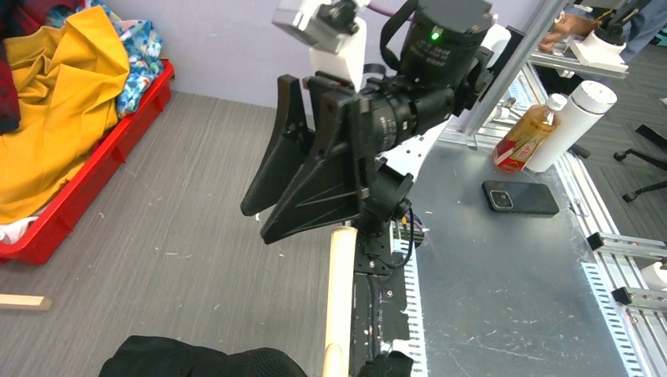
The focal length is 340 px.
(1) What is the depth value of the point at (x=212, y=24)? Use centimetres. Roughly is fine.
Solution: 56
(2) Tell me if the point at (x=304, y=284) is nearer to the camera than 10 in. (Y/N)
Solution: N
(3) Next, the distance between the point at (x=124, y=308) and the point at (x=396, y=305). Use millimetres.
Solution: 380
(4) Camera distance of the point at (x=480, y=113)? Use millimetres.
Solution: 692
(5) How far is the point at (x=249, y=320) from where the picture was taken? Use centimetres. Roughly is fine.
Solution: 48
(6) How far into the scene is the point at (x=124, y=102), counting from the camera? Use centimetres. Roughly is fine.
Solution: 54
